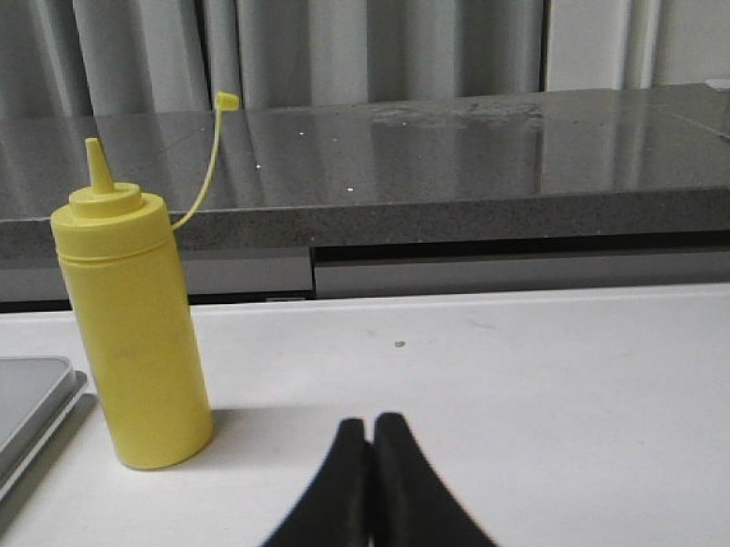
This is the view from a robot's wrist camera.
> Let me know the depth of the bottle.
About 337 millimeters.
> Before I go further, how long is the bottle?
About 200 millimeters.
